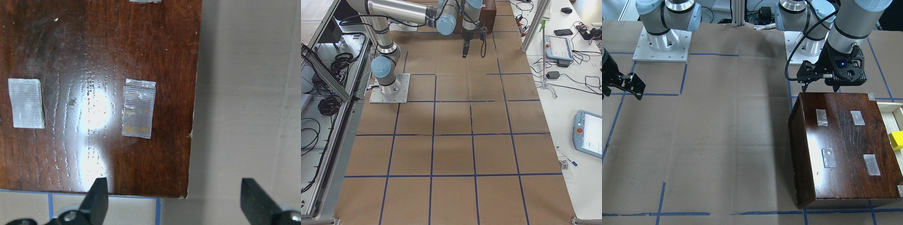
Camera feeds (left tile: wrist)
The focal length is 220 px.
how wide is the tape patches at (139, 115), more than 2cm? Yes.
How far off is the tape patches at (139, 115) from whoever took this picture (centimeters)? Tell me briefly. Depth: 23.2cm.
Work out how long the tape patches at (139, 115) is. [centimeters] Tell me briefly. It's 5.9cm long.
